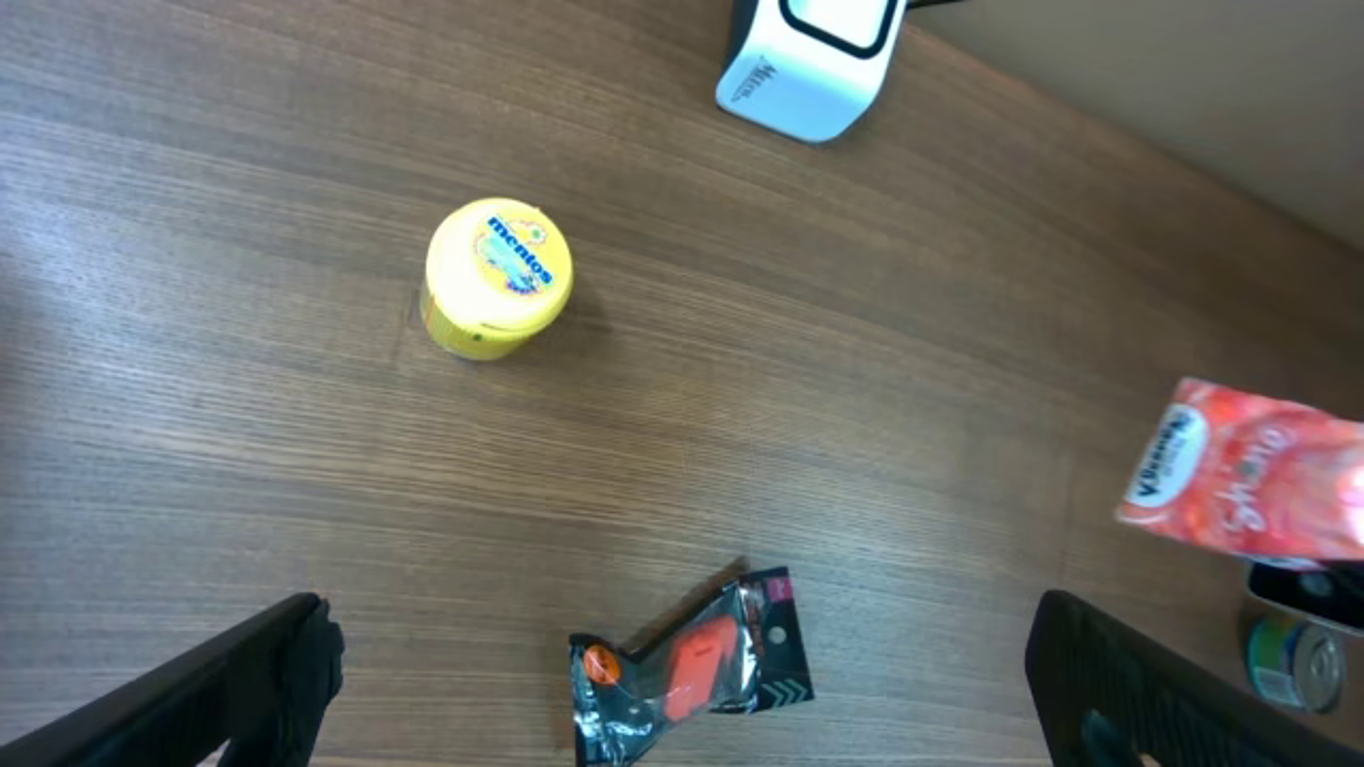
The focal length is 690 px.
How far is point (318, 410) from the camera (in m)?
0.325
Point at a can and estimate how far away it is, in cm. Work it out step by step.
Position in the image: (499, 258)
Edge pixels: (425, 279), (572, 279)
Apparent size = 572 - 425 = 147 px
Real size ≈ 5.7 cm
Distance = focal length · real size / apparent size = 690 · 5.7 / 147 = 26.8 cm
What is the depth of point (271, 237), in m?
0.324
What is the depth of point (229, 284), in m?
0.316
